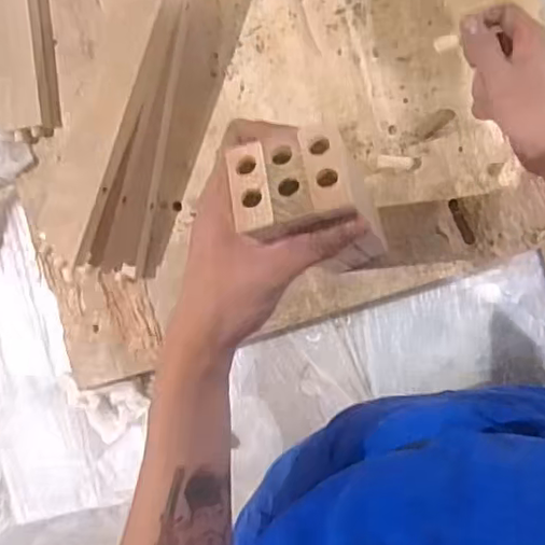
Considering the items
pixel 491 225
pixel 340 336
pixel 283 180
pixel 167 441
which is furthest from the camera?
pixel 340 336

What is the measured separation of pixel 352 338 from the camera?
0.697 m

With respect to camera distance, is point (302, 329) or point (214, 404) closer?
point (214, 404)

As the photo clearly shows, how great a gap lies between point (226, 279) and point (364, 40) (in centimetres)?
38.7

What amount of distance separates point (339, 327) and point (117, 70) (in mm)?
341

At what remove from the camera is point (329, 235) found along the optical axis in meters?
0.356

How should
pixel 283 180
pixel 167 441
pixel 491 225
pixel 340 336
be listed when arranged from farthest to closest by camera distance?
pixel 340 336 > pixel 491 225 > pixel 167 441 > pixel 283 180

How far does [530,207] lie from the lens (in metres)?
0.624

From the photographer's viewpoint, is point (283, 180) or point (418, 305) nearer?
point (283, 180)

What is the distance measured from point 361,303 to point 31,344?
387 millimetres

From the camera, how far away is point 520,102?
0.461 m

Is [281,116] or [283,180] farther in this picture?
[281,116]

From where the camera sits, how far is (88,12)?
2.331ft

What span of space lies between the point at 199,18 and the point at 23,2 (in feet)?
0.674

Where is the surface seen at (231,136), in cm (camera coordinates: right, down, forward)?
(-2.2, -7.6, 36.4)

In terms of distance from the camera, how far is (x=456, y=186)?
2.092 feet

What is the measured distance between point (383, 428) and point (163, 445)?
0.167m

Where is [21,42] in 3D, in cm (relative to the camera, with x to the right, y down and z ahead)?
(-26.8, -24.8, 72.5)

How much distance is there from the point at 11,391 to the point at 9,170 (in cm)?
25.4

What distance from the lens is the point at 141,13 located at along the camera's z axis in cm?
61.4

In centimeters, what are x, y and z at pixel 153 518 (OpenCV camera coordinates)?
(-6.8, 14.4, 38.5)

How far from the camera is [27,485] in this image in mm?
800

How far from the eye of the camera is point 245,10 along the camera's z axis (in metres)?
0.679
